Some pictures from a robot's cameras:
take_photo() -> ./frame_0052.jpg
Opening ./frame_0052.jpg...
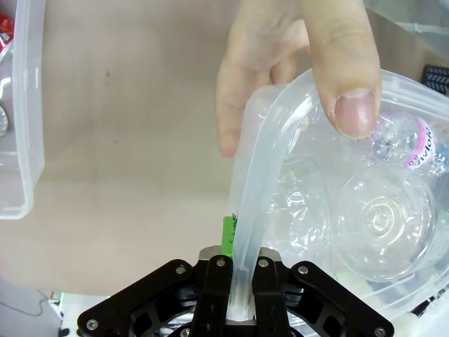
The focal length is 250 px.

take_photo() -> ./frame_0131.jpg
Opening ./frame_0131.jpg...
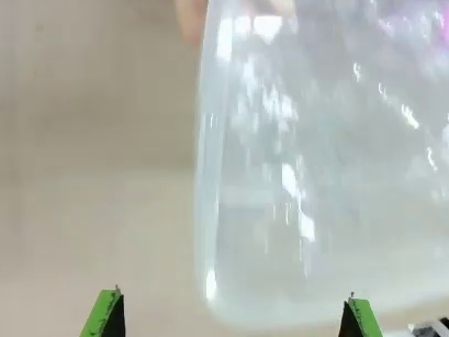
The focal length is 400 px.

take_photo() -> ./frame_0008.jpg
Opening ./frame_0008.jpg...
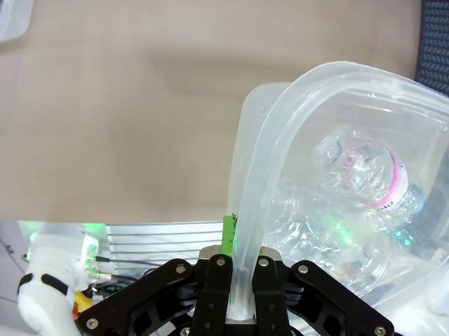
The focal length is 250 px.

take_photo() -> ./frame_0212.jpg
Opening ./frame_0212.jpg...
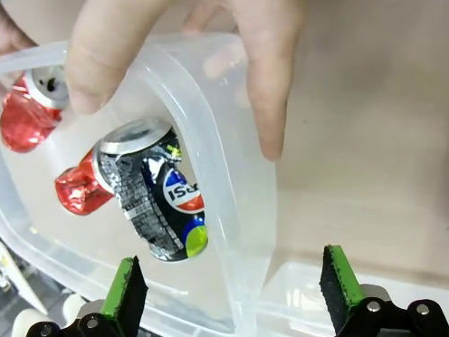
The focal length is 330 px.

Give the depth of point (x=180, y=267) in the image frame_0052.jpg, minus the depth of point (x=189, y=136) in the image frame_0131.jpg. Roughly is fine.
-30 centimetres
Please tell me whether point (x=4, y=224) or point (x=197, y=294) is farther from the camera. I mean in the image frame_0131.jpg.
Point (x=197, y=294)
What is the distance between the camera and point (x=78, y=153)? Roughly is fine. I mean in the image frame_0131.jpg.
37 centimetres
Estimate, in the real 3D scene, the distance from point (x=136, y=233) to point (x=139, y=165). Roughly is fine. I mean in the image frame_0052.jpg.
12 centimetres
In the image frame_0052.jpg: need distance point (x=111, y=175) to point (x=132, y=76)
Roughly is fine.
15 centimetres
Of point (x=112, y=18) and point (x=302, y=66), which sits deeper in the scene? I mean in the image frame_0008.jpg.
Point (x=302, y=66)
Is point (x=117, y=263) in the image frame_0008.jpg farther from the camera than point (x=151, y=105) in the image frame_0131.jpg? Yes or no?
Yes
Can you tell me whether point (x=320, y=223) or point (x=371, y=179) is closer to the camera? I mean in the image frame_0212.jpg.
Point (x=371, y=179)
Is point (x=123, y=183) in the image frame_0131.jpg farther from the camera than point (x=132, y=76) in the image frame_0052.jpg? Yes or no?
Yes
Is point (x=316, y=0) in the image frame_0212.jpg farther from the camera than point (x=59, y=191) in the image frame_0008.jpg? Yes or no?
No
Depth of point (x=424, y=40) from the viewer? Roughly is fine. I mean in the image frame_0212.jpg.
22 centimetres
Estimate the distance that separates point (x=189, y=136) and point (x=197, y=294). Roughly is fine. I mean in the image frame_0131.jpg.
20 centimetres
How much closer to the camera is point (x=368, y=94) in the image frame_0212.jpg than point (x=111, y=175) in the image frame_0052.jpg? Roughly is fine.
8 centimetres
